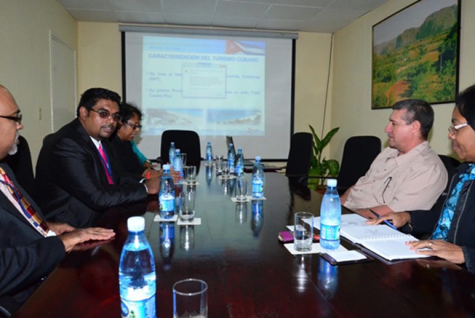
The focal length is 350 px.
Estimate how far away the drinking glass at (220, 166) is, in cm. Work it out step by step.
Opposite edges: (219, 156), (219, 175)
True span ≈ 18.0 cm
Apparent span = 175 − 156 = 19 px
Distance = focal length × true span ÷ apparent span = 350 × 18.0 ÷ 19 = 331.6 cm
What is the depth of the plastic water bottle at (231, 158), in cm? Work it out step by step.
Opposite edges: (231, 143), (231, 174)
True span ≈ 30.0 cm
Apparent span = 174 − 143 = 31 px
Distance = focal length × true span ÷ apparent span = 350 × 30.0 ÷ 31 = 338.7 cm
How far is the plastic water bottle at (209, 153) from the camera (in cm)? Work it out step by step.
Opposite edges: (208, 141), (209, 165)
True span ≈ 28.1 cm
Apparent span = √((209 − 208)² + (165 − 141)²) = 24 px
Distance = focal length × true span ÷ apparent span = 350 × 28.1 ÷ 24 = 409.8 cm
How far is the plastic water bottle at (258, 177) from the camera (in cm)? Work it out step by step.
Opposite edges: (258, 156), (257, 198)
True span ≈ 24.6 cm
Apparent span = √((258 − 257)² + (198 − 156)²) = 42 px
Distance = focal length × true span ÷ apparent span = 350 × 24.6 ÷ 42 = 205.0 cm
